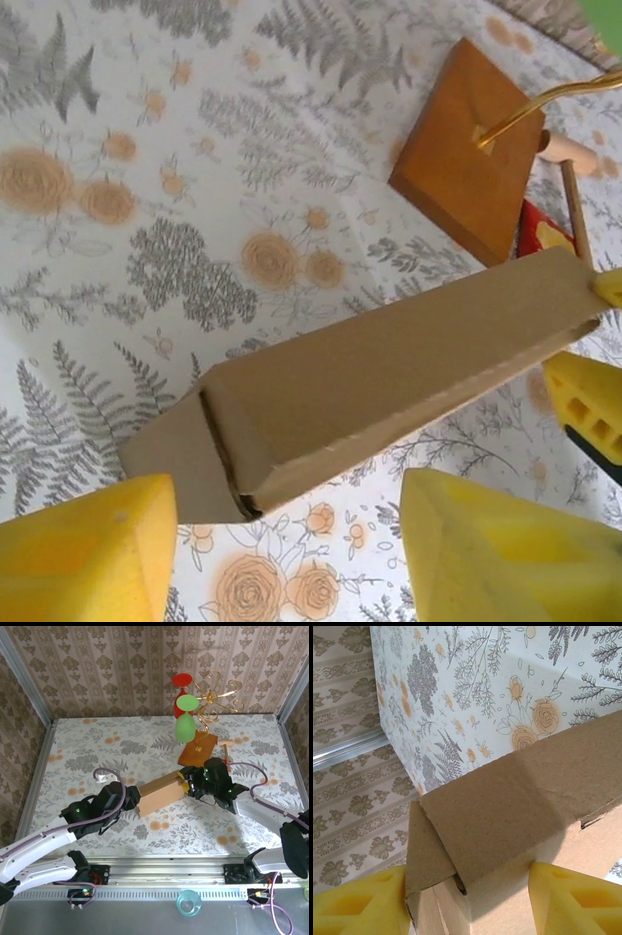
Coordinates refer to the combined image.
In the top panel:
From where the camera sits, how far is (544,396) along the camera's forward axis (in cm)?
43.0

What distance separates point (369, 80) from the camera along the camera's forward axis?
1.426ft

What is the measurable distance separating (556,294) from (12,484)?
256 mm

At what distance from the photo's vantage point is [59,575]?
0.059 meters

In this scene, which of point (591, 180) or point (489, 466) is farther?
point (591, 180)

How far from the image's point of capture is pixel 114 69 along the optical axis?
1.028 feet

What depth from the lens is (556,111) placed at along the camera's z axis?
58.5cm

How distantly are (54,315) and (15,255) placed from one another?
0.038 metres

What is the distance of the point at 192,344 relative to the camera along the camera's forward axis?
0.287 m

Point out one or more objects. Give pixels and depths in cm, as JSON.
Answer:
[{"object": "box", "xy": [380, 376], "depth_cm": 15.2}, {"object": "block", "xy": [470, 150], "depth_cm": 44.8}]

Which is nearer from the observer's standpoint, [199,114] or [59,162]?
[59,162]

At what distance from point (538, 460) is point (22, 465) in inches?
14.21

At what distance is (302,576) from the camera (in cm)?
28.0

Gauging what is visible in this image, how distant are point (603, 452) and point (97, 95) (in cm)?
33.9

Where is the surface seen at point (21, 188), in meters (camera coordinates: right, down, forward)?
(-0.157, -0.067, 0.263)

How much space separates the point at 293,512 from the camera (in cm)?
28.9

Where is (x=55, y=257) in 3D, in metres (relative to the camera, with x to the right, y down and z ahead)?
(-0.138, -0.029, 0.262)

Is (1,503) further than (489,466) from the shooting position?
No
